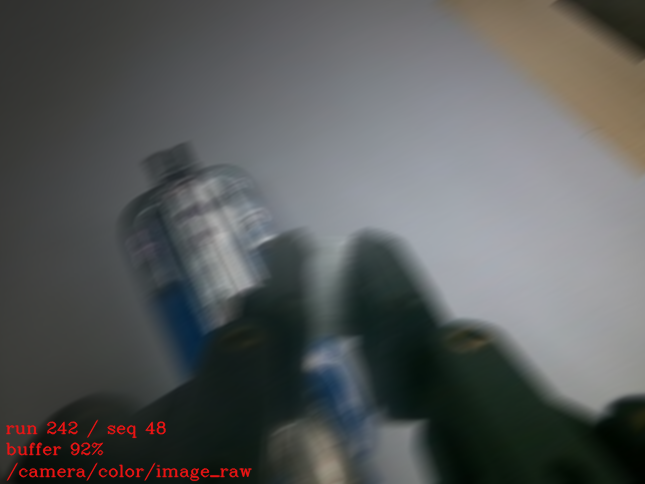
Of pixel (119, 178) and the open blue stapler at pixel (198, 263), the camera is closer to the open blue stapler at pixel (198, 263).
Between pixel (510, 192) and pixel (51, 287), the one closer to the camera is pixel (51, 287).
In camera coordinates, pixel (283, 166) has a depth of 21.3 centimeters.
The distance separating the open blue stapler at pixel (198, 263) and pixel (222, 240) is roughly 1.4 centimeters.
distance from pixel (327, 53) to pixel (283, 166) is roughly 8.6 centimeters
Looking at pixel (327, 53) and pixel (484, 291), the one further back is pixel (327, 53).
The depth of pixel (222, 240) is 16.3 centimeters.
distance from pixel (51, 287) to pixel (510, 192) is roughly 21.0 centimeters
